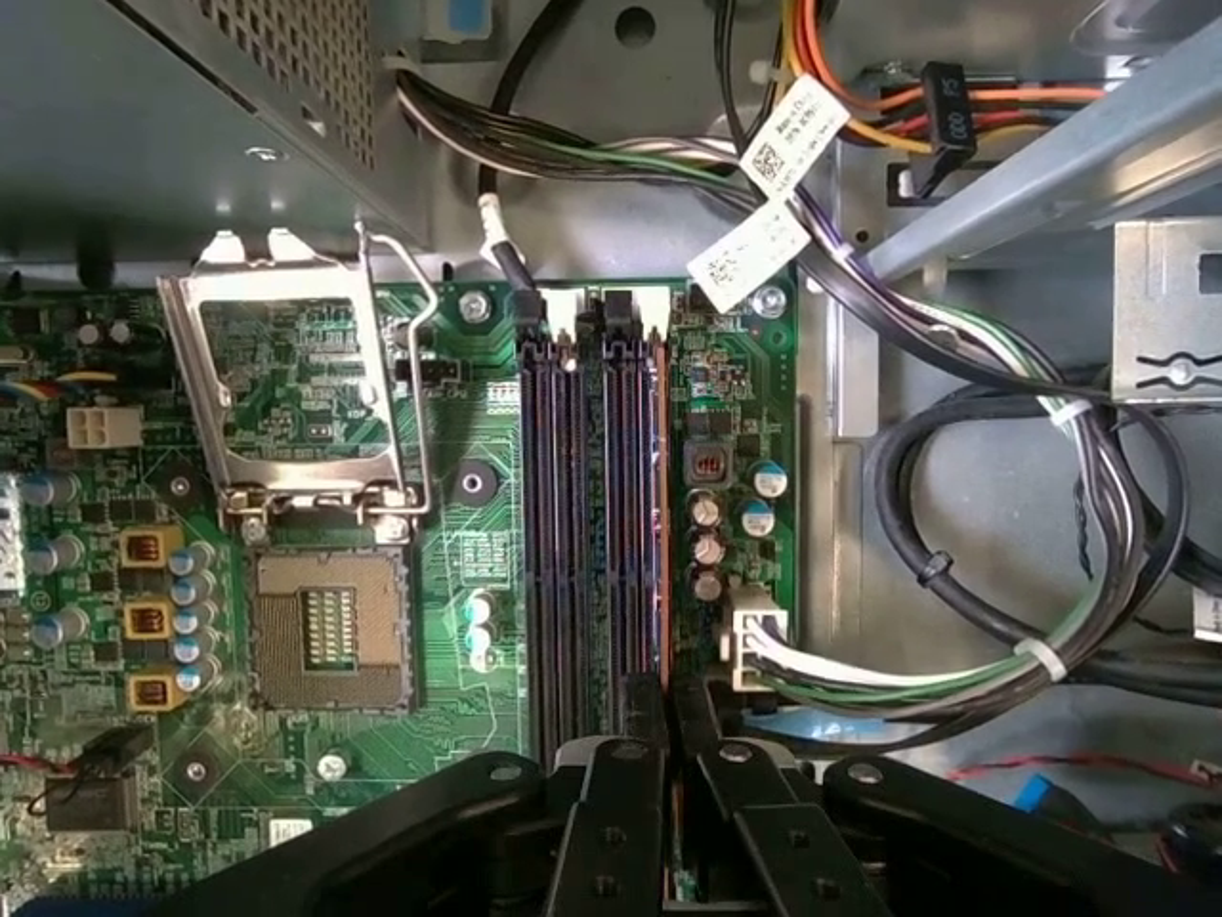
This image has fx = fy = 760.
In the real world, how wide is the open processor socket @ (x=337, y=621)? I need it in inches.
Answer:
~1.6 inches
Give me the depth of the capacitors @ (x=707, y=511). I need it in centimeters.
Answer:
~17.7 centimeters
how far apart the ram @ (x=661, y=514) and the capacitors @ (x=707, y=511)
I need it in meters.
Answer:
~0.011 meters
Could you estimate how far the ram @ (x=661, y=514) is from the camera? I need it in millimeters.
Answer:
~178 millimeters
